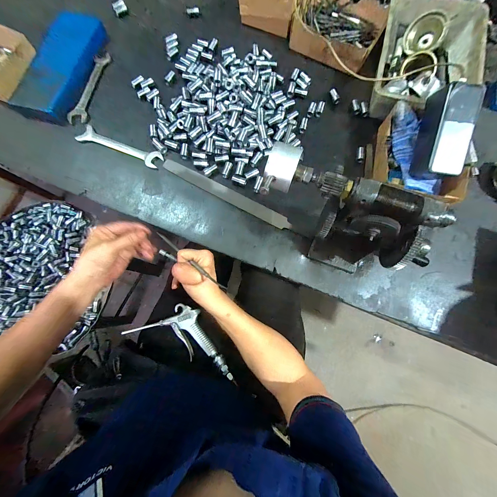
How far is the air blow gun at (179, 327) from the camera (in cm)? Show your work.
Opposite edges: (121, 333), (235, 381)
Physical size parallel to the image plane ≈ 25.0 cm
Apparent size = √((235 − 121)² + (381 − 333)²) = 124 px
Focal length ≈ 230 px
Depth = focal length × physical size ÷ apparent size = 230 × 25.0 ÷ 124 = 46.4 cm
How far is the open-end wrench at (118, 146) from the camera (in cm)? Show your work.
Opposite edges: (83, 131), (164, 162)
Physical size parallel to the image plane ≈ 16.0 cm
Apparent size = √((164 − 83)² + (162 − 131)²) = 87 px
Depth = focal length × physical size ÷ apparent size = 230 × 16.0 ÷ 87 = 42.3 cm
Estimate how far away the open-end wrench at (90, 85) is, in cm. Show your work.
Opposite edges: (108, 53), (73, 124)
Physical size parallel to the image plane ≈ 16.0 cm
Apparent size = √((108 − 73)² + (124 − 53)²) = 79 px
Depth = focal length × physical size ÷ apparent size = 230 × 16.0 ÷ 79 = 46.6 cm
